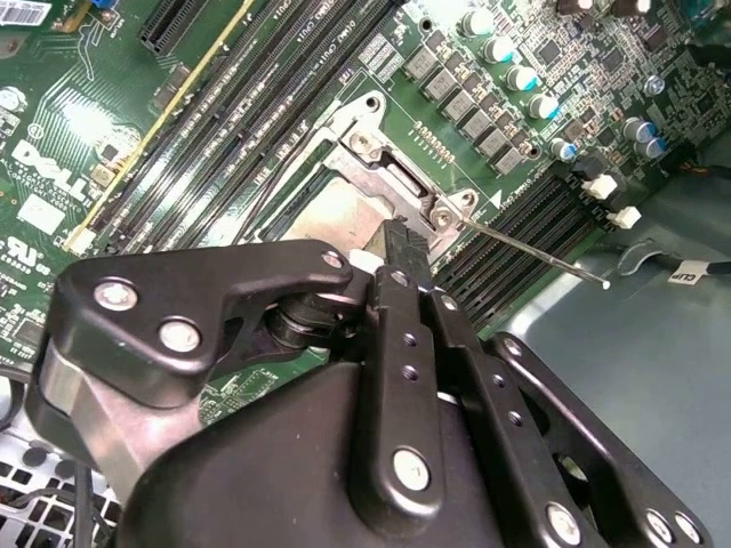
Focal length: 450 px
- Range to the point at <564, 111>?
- 17.8 cm.
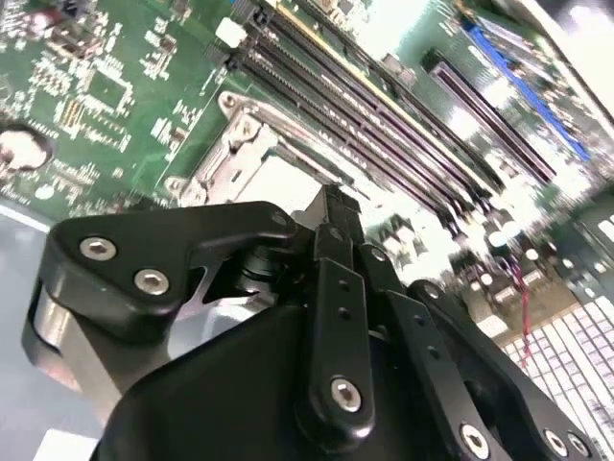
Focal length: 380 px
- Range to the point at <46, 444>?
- 15.1 cm.
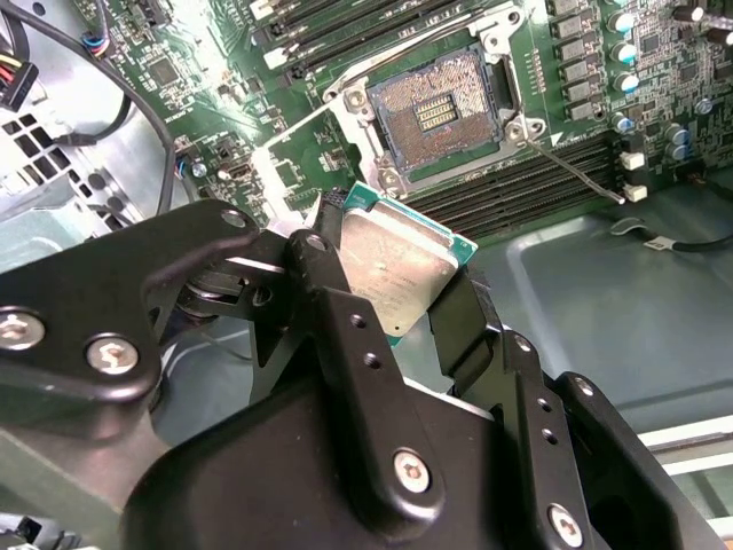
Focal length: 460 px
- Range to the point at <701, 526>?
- 8.4 cm.
